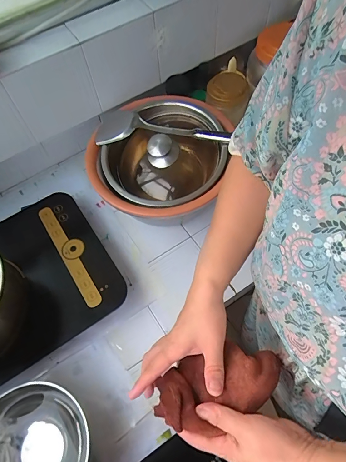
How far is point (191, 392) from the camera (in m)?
0.342
